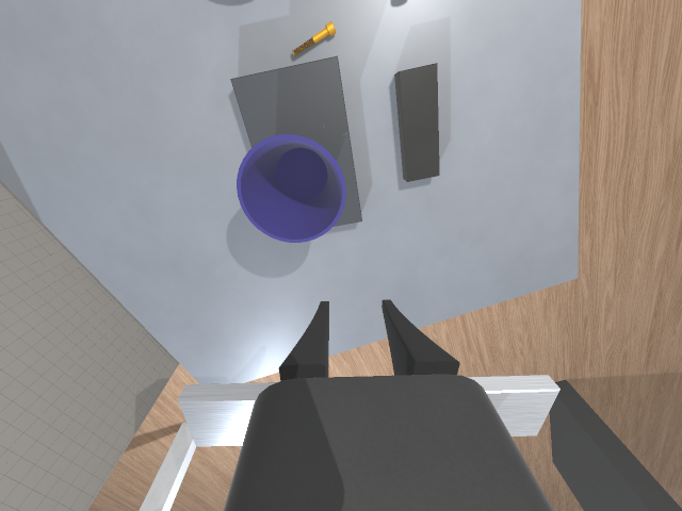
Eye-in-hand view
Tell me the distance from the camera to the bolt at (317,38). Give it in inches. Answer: From the lens, the bolt at (317,38) is about 9.3 in away.
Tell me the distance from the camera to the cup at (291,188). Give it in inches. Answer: From the lens, the cup at (291,188) is about 10.9 in away.
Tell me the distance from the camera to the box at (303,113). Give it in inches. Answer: From the lens, the box at (303,113) is about 9.8 in away.
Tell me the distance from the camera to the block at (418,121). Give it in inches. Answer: From the lens, the block at (418,121) is about 10.2 in away.
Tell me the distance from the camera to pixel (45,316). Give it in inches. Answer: From the lens, pixel (45,316) is about 15.8 in away.
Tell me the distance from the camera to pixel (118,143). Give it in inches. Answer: From the lens, pixel (118,143) is about 10.9 in away.
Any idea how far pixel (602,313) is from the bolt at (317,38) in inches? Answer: The distance separating pixel (602,313) and the bolt at (317,38) is roughly 63.3 in.
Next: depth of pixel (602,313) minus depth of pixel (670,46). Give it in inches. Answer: Pixel (602,313) is more remote from the camera than pixel (670,46) by 17.5 in.
